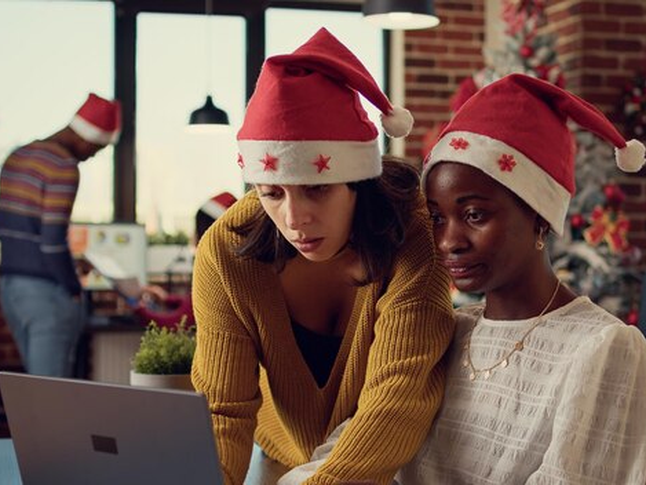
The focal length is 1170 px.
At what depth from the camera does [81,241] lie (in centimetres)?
606

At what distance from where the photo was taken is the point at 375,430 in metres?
1.56

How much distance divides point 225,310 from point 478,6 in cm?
521

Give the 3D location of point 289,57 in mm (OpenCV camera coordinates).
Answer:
(-45, -251, 1591)

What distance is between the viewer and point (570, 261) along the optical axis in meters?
4.40

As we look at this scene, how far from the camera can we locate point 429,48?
650cm

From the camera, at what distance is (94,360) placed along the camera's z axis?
533 centimetres

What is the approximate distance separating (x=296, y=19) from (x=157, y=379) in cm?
497

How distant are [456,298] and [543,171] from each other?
2.92 metres

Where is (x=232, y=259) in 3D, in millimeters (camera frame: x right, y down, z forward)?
(-136, 26, 1762)

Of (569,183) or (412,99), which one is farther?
(412,99)

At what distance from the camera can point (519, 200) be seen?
1.54m

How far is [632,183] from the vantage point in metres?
4.80

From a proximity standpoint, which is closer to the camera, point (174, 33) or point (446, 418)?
point (446, 418)

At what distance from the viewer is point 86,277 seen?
19.4 ft

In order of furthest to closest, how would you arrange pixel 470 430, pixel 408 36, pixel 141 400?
pixel 408 36 → pixel 470 430 → pixel 141 400

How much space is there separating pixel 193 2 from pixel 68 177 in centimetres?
222

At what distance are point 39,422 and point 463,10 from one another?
5.50 m

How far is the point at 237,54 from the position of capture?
22.0 ft

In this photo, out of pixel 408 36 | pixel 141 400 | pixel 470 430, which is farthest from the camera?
pixel 408 36

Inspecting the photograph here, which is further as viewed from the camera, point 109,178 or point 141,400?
point 109,178

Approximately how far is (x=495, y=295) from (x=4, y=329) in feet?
15.7

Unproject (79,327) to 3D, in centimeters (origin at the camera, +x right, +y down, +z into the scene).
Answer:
(-102, 35, 492)
